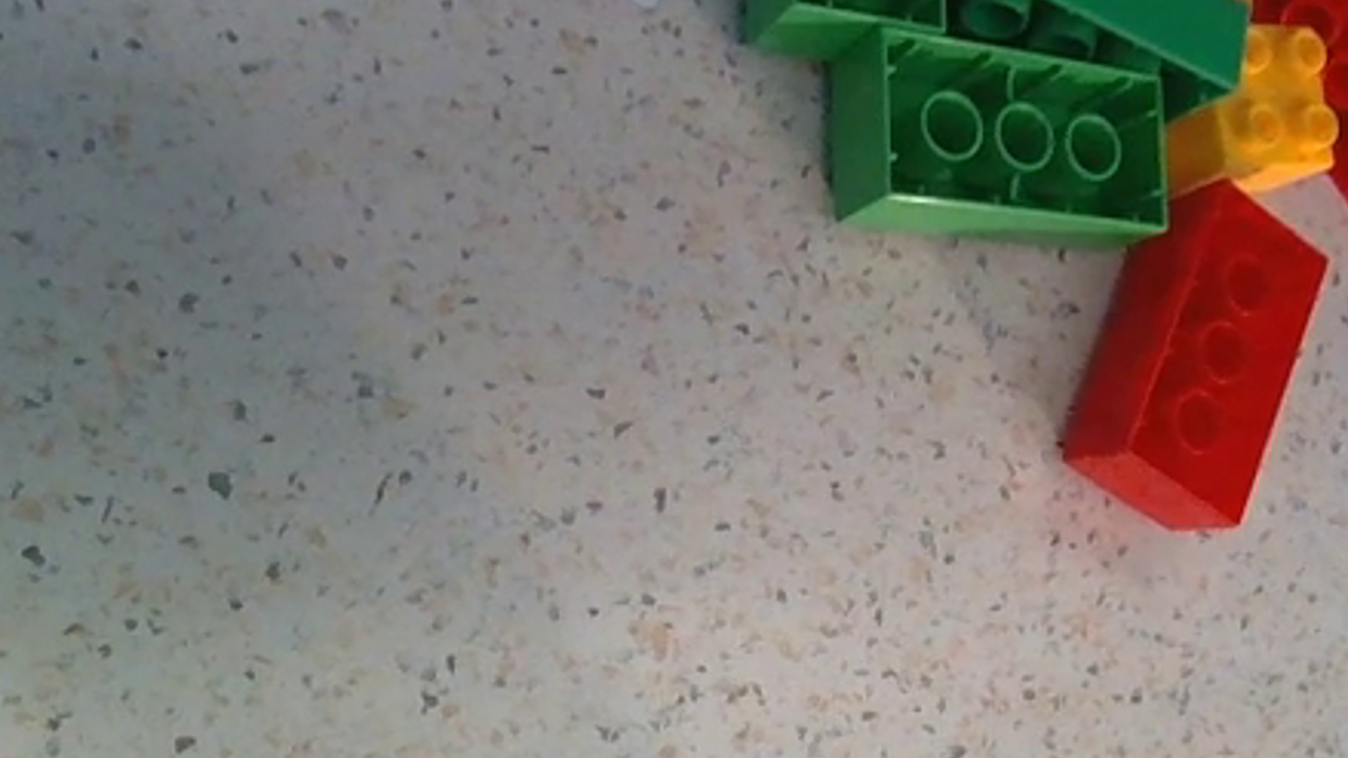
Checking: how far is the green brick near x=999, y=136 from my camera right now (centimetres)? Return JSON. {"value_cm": 22.0}
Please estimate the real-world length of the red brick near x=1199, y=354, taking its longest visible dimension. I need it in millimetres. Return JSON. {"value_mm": 68}
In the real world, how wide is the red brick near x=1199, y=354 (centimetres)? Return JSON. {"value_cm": 3.9}
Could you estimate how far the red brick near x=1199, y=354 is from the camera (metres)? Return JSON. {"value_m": 0.234}
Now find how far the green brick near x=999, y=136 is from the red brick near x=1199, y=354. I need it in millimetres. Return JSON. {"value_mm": 59}
